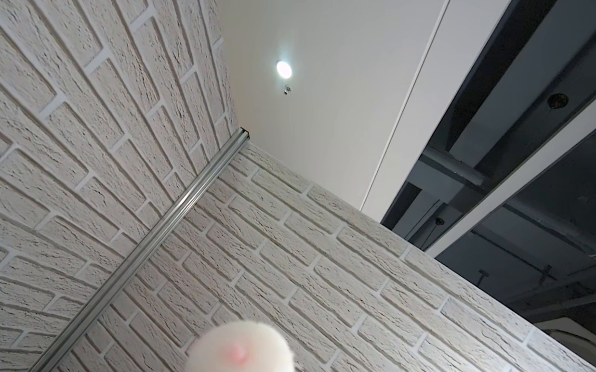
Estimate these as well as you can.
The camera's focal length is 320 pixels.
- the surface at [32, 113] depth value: 40.5 centimeters
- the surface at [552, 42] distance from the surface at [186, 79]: 181.5 centimeters
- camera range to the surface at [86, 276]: 62.4 centimeters
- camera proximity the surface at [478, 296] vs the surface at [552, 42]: the surface at [478, 296]
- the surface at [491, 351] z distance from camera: 66.2 centimeters
